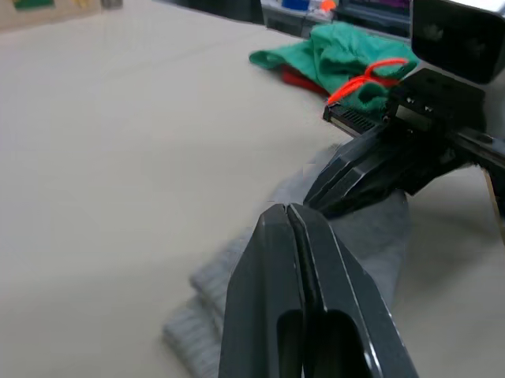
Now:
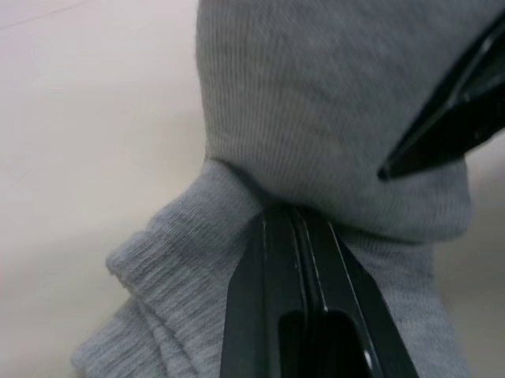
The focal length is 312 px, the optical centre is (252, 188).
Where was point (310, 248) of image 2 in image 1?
on the gripper
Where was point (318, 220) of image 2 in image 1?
on the gripper
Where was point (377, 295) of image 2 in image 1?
on the gripper
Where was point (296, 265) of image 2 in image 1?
on the gripper
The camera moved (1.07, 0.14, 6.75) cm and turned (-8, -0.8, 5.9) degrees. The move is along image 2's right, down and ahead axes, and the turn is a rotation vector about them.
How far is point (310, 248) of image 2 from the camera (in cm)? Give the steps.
Match in image 1: it moves with the camera, so can't triangulate
Depth by eye ≈ 6.6 cm
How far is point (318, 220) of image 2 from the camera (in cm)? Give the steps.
Match in image 1: it moves with the camera, so can't triangulate
Depth by eye ≈ 7.1 cm
